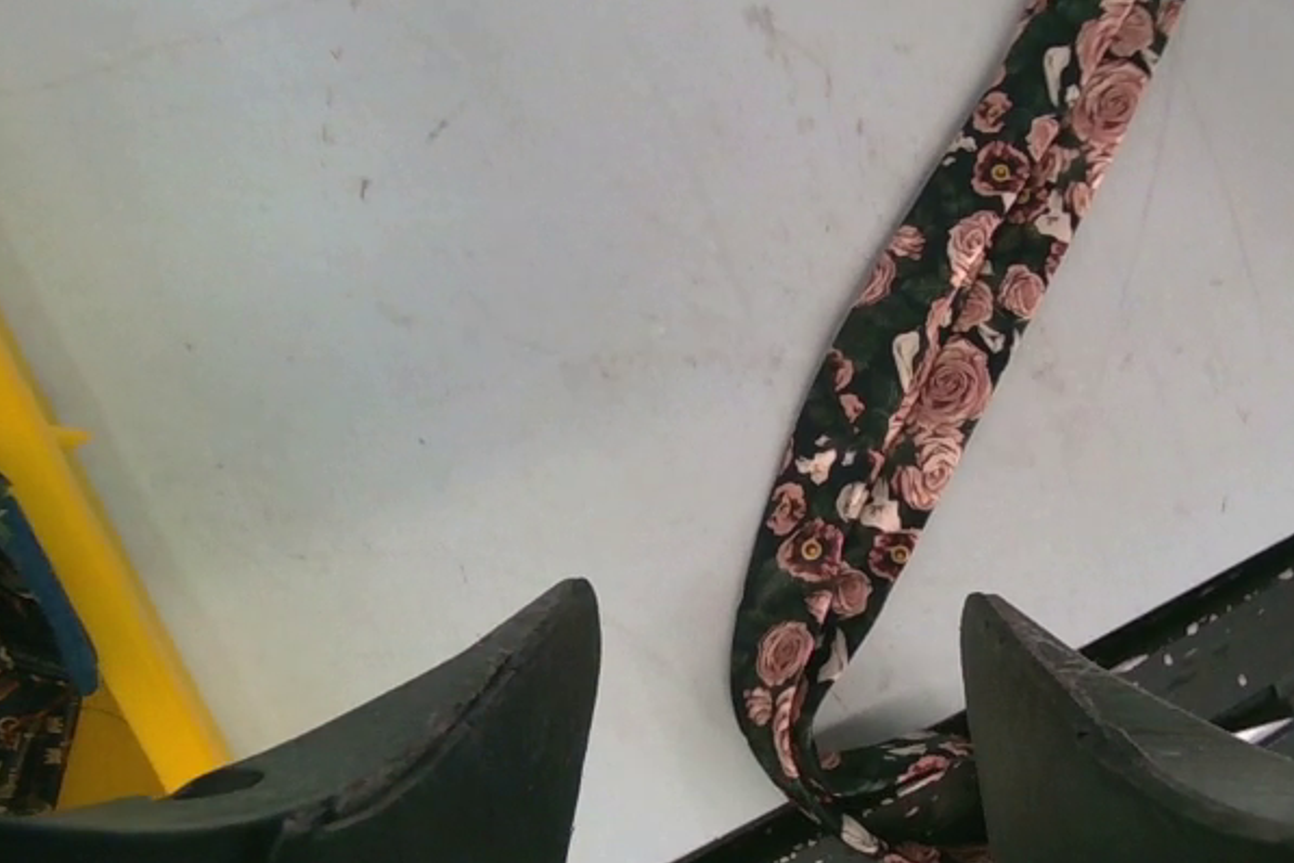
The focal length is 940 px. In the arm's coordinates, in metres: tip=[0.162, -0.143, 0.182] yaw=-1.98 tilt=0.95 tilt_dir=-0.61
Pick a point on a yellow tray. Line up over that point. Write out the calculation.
Yellow tray: at (150, 744)
Going straight down, the gripper lands at: (634, 575)
Offset right in the picture ~ -0.125 m
Offset up in the picture ~ -0.038 m
Picture right, in the arm's axes = (cos(yaw), sin(yaw)) = (cos(-1.98), sin(-1.98)) = (-0.398, -0.917)
Picture up, in the arm's axes = (-sin(yaw), cos(yaw)) = (0.917, -0.398)
Move = offset right * picture right + offset up * picture up = -0.125 * (-0.398, -0.917) + (-0.038) * (0.917, -0.398) = (0.015, 0.130) m
Goal = tip + move = (0.162, -0.143) + (0.015, 0.130) = (0.177, -0.013) m
Distance to move = sqrt(0.015**2 + 0.130**2) = 0.131 m
Lined up before the move (within 0.02 m)? 0.131 >= 0.02, so no
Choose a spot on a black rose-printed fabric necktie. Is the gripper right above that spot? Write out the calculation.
Black rose-printed fabric necktie: at (967, 261)
Going straight down, the gripper lands at: (634, 575)
Offset right in the picture ~ 0.121 m
Offset up in the picture ~ 0.116 m
Picture right, in the arm's axes = (cos(yaw), sin(yaw)) = (cos(-1.98), sin(-1.98)) = (-0.398, -0.917)
Picture up, in the arm's axes = (-sin(yaw), cos(yaw)) = (0.917, -0.398)
Move = offset right * picture right + offset up * picture up = 0.121 * (-0.398, -0.917) + 0.116 * (0.917, -0.398) = (0.058, -0.157) m
Goal = tip + move = (0.162, -0.143) + (0.058, -0.157) = (0.220, -0.300) m
Distance to move = sqrt(0.058**2 + (-0.157)**2) = 0.167 m
Lined up (within 0.02 m)? 0.167 >= 0.02, so no
